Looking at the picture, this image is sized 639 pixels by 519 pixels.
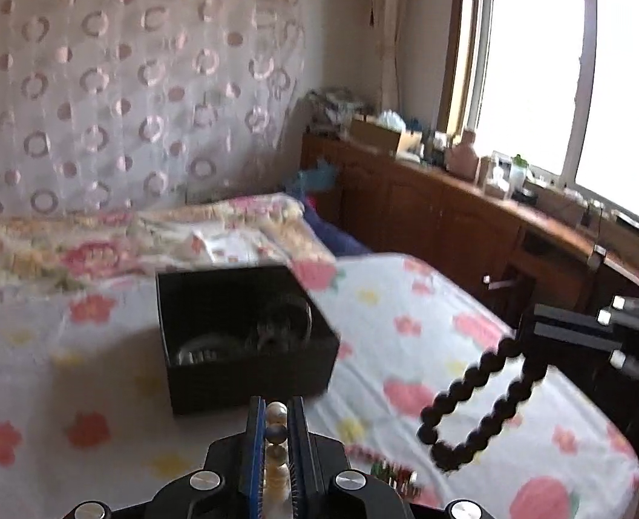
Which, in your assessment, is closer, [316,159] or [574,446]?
[574,446]

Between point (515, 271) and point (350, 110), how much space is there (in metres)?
1.335

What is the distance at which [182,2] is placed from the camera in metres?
1.524

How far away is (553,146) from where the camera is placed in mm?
1522

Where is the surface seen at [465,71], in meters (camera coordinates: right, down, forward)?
(0.832, -1.071, 1.786)

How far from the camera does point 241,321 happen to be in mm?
350

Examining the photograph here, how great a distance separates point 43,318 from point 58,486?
0.668 feet

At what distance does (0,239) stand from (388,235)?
1.629 metres

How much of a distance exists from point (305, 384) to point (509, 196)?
59.80 inches

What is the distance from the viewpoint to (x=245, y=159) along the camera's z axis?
2114 mm

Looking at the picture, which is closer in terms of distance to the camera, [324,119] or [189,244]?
[189,244]

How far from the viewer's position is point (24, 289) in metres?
0.732

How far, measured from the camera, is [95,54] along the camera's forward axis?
55.53 inches

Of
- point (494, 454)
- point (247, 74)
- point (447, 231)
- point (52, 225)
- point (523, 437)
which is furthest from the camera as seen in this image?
point (247, 74)

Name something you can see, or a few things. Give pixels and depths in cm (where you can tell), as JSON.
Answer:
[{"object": "dark bead bracelet", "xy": [483, 399]}, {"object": "bedsheet", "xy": [5, 388], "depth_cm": 21.2}]

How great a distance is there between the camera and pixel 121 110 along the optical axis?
64.01 inches

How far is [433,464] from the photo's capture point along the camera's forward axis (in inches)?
9.26

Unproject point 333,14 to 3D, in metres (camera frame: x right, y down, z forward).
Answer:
(0.136, -1.563, 1.993)
